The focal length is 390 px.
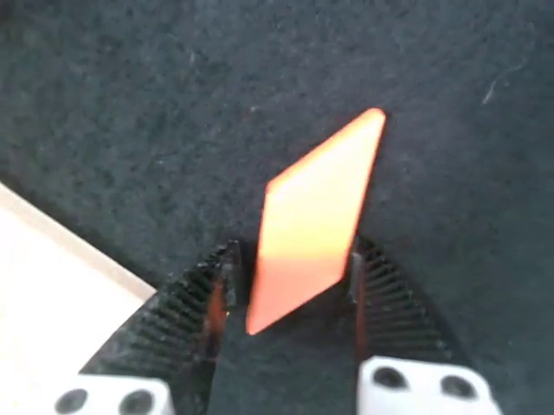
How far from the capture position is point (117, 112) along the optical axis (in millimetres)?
108

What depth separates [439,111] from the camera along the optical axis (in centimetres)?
11.3

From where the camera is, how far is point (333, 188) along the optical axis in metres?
0.11

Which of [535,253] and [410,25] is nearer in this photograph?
[410,25]

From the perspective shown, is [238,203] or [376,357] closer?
[376,357]

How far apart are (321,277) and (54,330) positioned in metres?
0.09

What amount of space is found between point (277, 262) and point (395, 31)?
72 millimetres

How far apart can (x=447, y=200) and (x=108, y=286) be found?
0.11 metres

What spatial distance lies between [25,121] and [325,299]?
10.5 centimetres

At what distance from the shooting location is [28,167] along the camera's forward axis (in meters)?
0.11

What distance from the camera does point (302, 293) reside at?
0.12m

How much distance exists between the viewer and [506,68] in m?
0.11

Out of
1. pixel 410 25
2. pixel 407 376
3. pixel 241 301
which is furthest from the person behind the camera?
pixel 241 301

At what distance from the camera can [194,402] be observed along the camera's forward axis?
84mm

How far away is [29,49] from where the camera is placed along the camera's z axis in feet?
0.33

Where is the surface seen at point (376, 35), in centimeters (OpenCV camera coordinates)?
(2.8, -4.4, 10.5)

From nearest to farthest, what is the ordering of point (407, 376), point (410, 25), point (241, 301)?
1. point (407, 376)
2. point (410, 25)
3. point (241, 301)

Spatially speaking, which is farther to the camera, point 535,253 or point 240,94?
point 535,253

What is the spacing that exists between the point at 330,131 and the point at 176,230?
0.06 metres

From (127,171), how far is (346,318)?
8.7 centimetres

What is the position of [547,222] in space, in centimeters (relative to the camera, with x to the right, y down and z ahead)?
(9.0, 0.7, 12.8)

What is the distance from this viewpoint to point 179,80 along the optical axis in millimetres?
106

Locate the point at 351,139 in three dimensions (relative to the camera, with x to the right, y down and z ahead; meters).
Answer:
(0.021, -0.017, 0.106)
